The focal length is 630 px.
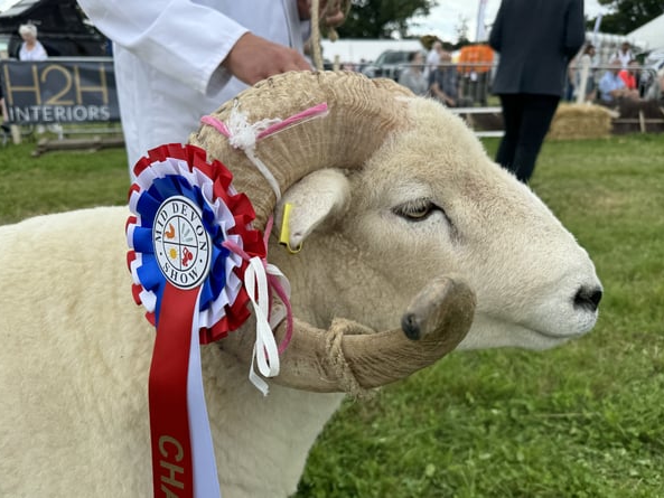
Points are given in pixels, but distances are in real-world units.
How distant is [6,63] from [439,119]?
10880mm

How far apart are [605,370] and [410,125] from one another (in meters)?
2.46

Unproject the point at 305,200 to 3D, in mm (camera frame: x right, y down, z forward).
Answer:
(-62, -111, 1449)

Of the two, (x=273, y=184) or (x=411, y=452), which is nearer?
(x=273, y=184)

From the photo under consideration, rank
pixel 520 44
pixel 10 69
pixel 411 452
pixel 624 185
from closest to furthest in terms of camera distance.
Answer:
1. pixel 411 452
2. pixel 520 44
3. pixel 624 185
4. pixel 10 69

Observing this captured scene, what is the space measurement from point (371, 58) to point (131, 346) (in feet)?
112

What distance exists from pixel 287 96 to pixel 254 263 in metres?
0.41

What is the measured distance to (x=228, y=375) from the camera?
158 centimetres

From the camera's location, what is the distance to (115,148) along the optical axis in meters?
11.7

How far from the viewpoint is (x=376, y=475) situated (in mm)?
2759

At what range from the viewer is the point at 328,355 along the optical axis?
1.38 metres

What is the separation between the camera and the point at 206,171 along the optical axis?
1.35 meters

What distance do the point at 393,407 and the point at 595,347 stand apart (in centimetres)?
134

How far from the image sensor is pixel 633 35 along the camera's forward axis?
35014 mm

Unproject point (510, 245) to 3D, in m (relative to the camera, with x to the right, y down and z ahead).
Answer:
(0.44, -0.01, 1.55)

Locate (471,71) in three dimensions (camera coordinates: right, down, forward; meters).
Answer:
(3.38, -4.30, 15.07)

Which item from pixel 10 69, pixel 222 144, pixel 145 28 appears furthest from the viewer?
pixel 10 69

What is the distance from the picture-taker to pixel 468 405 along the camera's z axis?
10.6ft

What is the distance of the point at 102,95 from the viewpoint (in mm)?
11082

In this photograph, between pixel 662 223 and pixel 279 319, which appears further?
pixel 662 223

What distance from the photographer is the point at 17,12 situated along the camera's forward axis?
1861 cm

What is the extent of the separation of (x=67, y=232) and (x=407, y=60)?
27.6 meters
